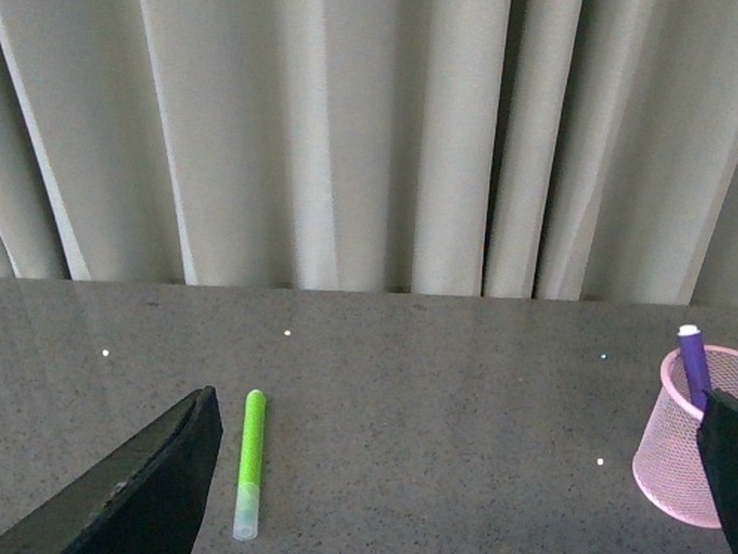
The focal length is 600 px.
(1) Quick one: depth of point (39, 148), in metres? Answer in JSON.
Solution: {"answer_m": 0.574}
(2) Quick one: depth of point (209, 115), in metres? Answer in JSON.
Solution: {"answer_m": 0.573}
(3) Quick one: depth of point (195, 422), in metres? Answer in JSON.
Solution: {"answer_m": 0.091}
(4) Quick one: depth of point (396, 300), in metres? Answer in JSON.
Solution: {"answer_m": 0.655}
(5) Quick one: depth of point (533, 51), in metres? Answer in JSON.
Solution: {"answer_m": 0.522}
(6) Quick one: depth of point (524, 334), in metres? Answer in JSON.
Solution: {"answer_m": 0.602}
